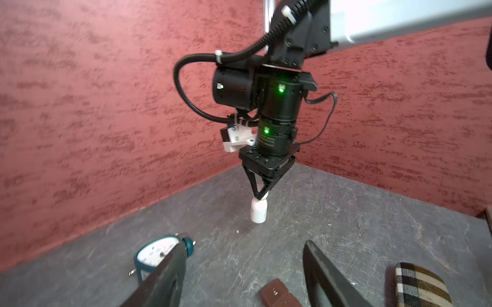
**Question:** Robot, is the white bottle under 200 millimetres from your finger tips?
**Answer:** no

